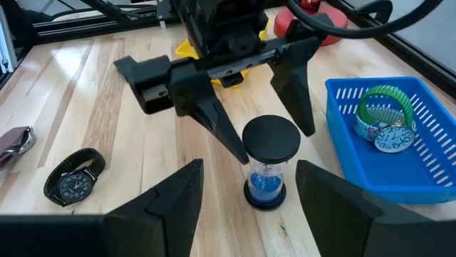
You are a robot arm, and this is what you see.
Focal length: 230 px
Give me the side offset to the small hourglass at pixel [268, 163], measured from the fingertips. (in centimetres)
I need to move sideways to line up with the small hourglass at pixel [268, 163], and the move is 2.0 cm to the right.
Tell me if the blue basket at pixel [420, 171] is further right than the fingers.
yes
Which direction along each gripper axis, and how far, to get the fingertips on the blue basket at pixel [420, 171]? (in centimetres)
Measured from the fingertips in the gripper's own frame, the blue basket at pixel [420, 171] lies 20.4 cm to the right, 7.7 cm down and 12.9 cm forward.
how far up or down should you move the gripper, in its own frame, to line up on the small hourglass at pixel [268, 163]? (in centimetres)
The gripper's vertical error to the small hourglass at pixel [268, 163], expressed in its own frame, is 3.0 cm down.
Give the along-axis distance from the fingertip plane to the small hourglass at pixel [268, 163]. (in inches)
The along-axis distance from the fingertips to the small hourglass at pixel [268, 163] works out to 2.4 in.
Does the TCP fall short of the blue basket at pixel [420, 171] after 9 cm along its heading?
yes
